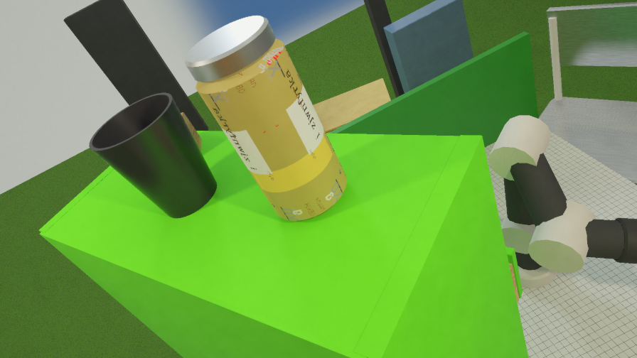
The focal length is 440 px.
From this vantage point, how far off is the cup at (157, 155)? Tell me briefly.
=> Estimated at 37.3 centimetres.
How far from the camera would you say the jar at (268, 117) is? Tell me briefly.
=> I'd say 28.5 centimetres.
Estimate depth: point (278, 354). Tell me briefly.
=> I'd estimate 33.4 centimetres.
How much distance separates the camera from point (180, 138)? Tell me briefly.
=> About 38.7 centimetres from the camera.
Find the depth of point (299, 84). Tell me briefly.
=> 30.1 centimetres or so.
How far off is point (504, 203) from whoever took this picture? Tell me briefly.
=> It's roughly 105.8 centimetres from the lens.
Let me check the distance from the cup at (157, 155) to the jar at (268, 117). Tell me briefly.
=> 13.8 centimetres
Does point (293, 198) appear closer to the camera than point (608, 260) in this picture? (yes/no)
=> yes
